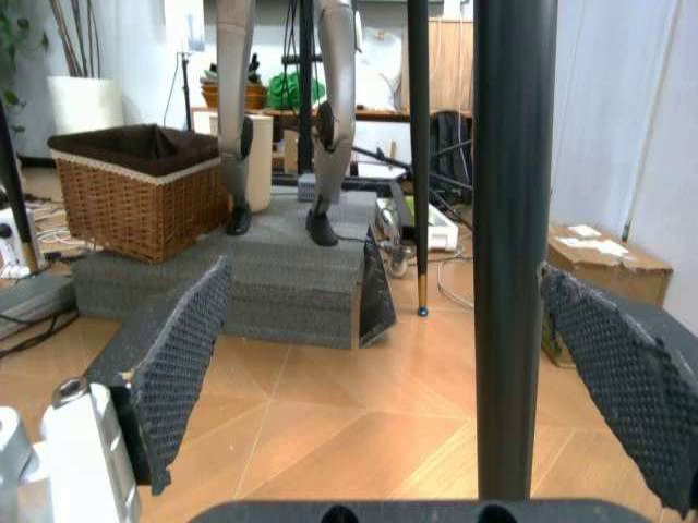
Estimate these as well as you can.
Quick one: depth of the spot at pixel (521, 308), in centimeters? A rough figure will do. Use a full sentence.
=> The depth of the spot at pixel (521, 308) is 23 centimeters.
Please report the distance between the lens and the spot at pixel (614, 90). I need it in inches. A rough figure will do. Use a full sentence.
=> Along the camera's viewing axis, the spot at pixel (614, 90) is 37 inches out.
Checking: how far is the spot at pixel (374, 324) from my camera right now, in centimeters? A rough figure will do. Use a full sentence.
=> The camera is separated from the spot at pixel (374, 324) by 86 centimeters.
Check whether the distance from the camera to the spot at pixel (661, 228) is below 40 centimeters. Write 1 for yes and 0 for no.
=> 0
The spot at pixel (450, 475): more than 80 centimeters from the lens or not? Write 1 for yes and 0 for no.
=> 0
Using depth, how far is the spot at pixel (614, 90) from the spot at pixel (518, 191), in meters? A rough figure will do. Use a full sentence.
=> A straight line from the spot at pixel (614, 90) to the spot at pixel (518, 191) would be 1.01 meters long.
